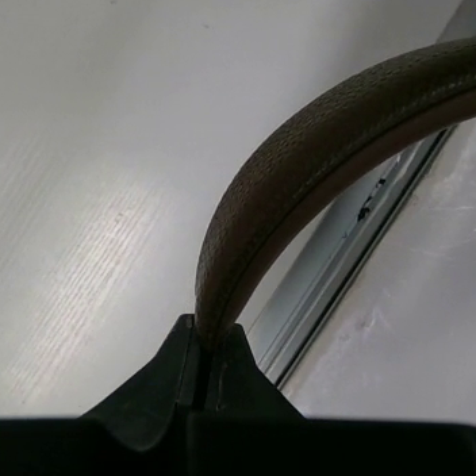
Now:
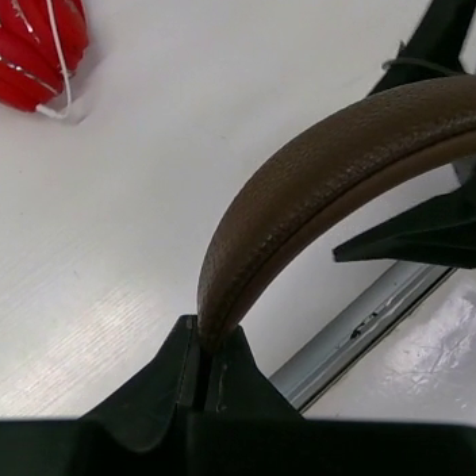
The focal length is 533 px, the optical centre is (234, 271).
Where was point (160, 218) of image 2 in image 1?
[67, 142]
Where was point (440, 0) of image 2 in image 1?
moved
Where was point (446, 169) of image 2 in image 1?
out of view
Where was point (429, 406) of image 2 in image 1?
[474, 278]
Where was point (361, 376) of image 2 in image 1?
[382, 267]
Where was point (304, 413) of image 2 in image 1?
[322, 329]
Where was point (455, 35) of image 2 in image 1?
moved
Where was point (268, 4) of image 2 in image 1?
out of view
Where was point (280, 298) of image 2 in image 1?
hidden
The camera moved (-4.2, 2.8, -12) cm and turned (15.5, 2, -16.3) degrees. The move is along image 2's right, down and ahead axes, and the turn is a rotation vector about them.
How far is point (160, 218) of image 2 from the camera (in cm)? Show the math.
Match in image 1: (67, 142)
Lens distortion: small
Without the rotation = (67, 142) rotated by (-15.5, -2, 16.3) degrees = (75, 243)
Disparity in x = 75 − 160 = -85 px
Pixels from centre = 75 − 234 = -159 px
Depth = (focal length × move right − pixels from centre × move ahead) / disparity = (533 × (-4.2) − (-159) × (-12)) / (-85) = (-2238.6 − 1908) / (-85) = -4146.6 / (-85) = 48.8 cm
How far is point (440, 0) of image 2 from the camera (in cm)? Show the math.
Match in image 1: it moved, so can't triangulate
Estimated depth ≈ 23.2 cm
